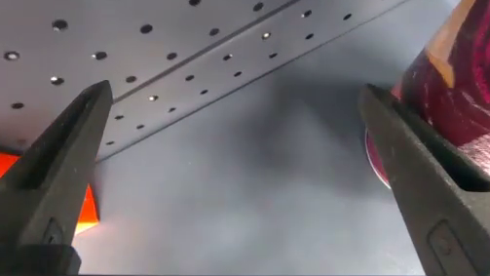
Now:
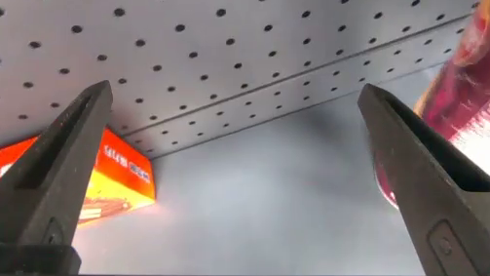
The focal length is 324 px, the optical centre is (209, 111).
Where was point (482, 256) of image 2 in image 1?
on the gripper
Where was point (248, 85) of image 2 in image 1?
[179, 53]
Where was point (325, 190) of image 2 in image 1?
[314, 178]
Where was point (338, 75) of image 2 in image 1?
[311, 16]
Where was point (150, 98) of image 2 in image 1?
[34, 98]
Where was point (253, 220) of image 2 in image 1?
[223, 232]
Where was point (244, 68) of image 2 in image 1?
[160, 30]
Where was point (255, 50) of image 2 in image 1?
out of view
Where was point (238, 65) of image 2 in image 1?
[148, 27]
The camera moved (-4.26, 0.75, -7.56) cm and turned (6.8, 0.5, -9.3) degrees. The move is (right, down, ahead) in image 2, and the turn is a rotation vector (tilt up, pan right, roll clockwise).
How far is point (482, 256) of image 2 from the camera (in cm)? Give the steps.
Same point in image 1: it moves with the camera, so can't triangulate
Depth ≈ 6.8 cm
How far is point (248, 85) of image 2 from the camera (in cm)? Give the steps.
Same point in image 1: (179, 53)
Lens distortion: small
With the camera's turn undone = (179, 53) rotated by (-6.8, -0.5, 9.3) degrees = (183, 88)
Shift in x = 183 - 248 = -65 px
Pixels from centre = 183 - 209 = -26 px
Depth = (focal length * move right - pixels from centre * move ahead) / shift = (324 * (-4.26) - (-26) * (-7.56)) / (-65) = (-1380.24 - 196.56) / (-65) = -1576.8 / (-65) = 24.3 cm
